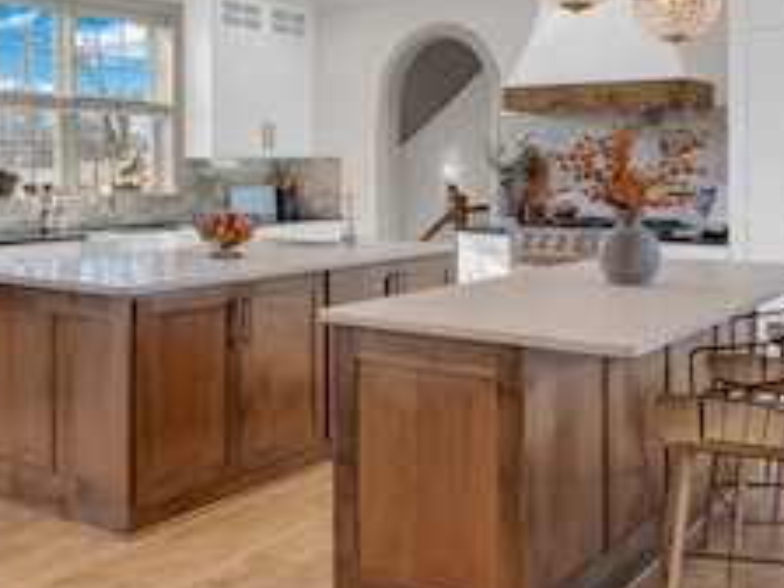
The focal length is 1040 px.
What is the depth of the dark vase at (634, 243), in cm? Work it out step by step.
Edges: (630, 209), (630, 286)
Actual size ≈ 27.4 cm
Size in the image = 286 - 209 = 77 px
Depth = focal length × actual size / size in the image = 1040 × 27.4 / 77 = 370.1 cm
